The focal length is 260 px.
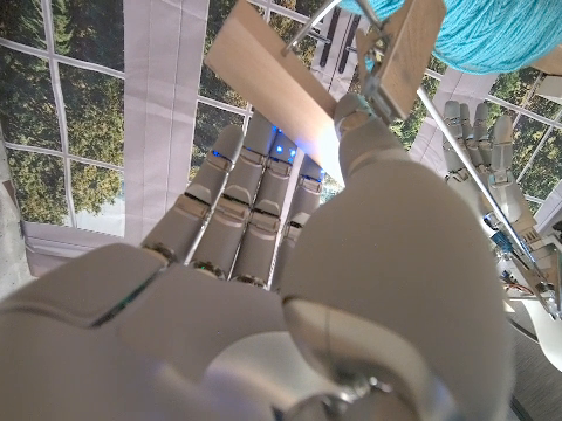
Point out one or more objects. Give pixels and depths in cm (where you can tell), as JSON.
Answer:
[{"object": "stick", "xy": [276, 88]}, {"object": "teal yarn ball", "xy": [506, 26], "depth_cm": 25.0}]

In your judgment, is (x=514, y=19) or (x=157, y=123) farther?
(x=157, y=123)

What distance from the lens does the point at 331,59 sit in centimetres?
59.3

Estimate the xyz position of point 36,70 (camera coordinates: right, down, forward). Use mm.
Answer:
(-490, -259, 531)

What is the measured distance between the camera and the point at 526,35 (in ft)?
0.850

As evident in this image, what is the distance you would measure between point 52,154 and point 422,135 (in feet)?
3.041

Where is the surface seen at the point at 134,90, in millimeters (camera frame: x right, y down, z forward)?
(-322, -243, 580)

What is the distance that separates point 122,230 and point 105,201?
8.8cm

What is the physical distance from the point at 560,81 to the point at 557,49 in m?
0.218

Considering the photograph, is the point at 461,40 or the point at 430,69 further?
the point at 430,69

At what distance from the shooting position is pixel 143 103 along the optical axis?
23.35 inches

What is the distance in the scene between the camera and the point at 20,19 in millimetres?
495

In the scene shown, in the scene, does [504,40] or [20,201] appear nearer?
[504,40]

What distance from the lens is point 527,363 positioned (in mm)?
1620

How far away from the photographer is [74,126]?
0.596 m

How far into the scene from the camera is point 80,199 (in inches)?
26.53

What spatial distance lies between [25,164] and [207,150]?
42.4 cm

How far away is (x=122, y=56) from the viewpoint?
549 millimetres
